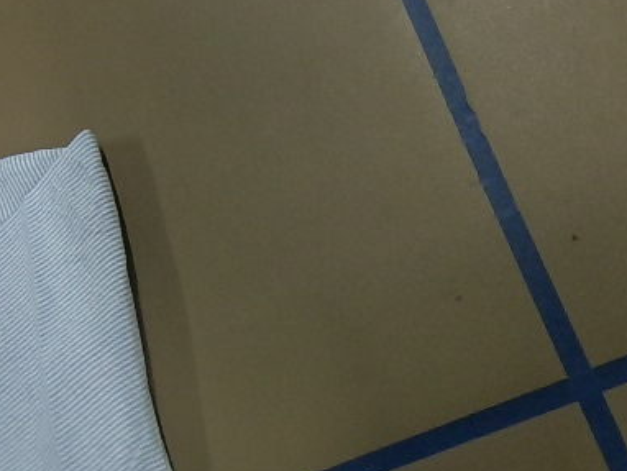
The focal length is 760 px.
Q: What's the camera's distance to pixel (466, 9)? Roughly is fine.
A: approximately 0.35 m
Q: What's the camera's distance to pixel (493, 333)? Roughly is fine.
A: approximately 0.32 m
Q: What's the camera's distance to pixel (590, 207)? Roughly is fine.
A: approximately 0.32 m
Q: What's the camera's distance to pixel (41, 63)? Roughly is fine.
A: approximately 0.42 m
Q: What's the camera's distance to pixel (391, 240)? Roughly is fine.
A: approximately 0.34 m
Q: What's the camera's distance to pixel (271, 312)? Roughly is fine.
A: approximately 0.35 m
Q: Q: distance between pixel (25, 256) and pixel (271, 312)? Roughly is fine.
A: approximately 0.13 m
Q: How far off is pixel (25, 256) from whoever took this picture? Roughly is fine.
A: approximately 0.39 m
